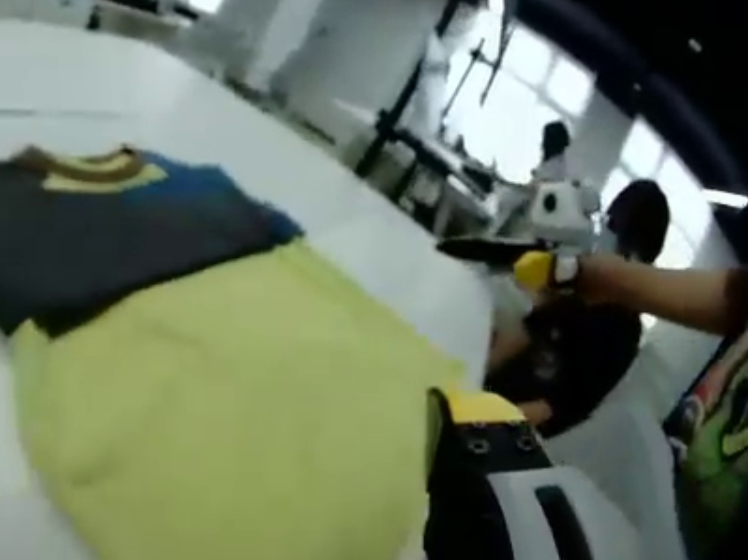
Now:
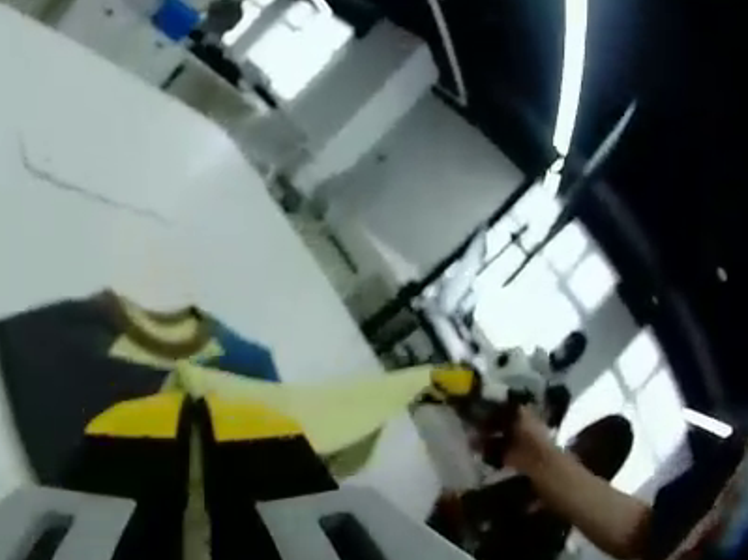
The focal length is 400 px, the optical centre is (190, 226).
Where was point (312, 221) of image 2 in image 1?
[277, 110]
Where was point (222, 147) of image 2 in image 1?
[146, 54]
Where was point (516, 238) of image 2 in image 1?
[477, 55]
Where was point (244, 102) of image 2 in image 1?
[166, 23]
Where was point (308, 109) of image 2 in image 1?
[235, 11]
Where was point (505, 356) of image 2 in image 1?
moved
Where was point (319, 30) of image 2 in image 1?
out of view
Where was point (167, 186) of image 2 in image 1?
[94, 90]
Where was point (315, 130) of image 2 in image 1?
[250, 27]
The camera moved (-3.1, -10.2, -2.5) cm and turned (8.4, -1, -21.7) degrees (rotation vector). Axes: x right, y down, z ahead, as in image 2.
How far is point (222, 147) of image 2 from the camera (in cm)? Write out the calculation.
In image 1: (146, 54)
Lens distortion: too large to triangulate
Depth ≈ 113.0 cm
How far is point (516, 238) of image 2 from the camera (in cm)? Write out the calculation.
In image 1: (477, 55)
Lens distortion: too large to triangulate
Depth ≈ 149.1 cm
